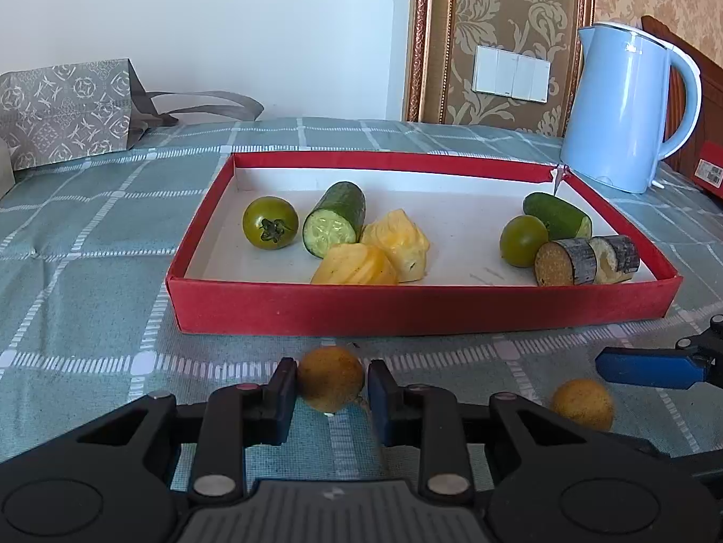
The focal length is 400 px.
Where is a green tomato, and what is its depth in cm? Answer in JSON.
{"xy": [270, 223], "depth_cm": 23.3}
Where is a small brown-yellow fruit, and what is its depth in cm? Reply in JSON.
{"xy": [330, 379], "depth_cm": 13.9}
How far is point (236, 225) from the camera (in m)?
0.277
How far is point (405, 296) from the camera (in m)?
0.174
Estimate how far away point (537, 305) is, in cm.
18.2
